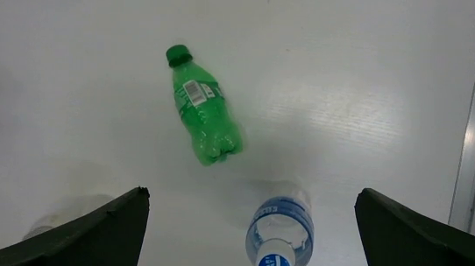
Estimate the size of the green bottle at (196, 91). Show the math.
Actual span ≈ 15.9 cm
Endpoints: (178, 45), (224, 159)
Span in pixels = √((224 - 178)² + (159 - 45)²) = 123 px
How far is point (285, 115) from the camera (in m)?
0.456
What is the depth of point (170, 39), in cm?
46.5
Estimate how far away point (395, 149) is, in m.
0.444
